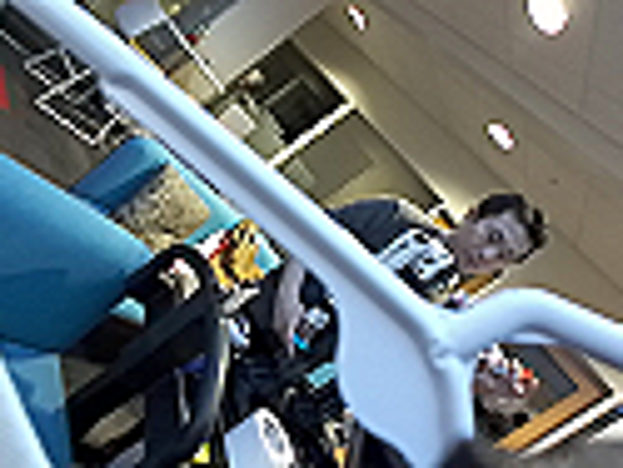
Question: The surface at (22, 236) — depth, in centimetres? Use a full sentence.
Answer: From the viewpoint of this photo, the surface at (22, 236) is 84.9 cm away.

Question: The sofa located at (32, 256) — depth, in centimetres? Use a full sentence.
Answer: From the viewpoint of this photo, the sofa located at (32, 256) is 87.5 cm away.

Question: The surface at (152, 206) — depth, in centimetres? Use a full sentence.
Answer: From the viewpoint of this photo, the surface at (152, 206) is 177.9 cm away.

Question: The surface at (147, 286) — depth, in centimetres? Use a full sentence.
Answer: From the viewpoint of this photo, the surface at (147, 286) is 101.3 cm away.

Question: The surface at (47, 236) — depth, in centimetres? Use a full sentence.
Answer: From the viewpoint of this photo, the surface at (47, 236) is 87.7 cm away.

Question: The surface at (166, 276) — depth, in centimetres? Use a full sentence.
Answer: From the viewpoint of this photo, the surface at (166, 276) is 101.5 cm away.

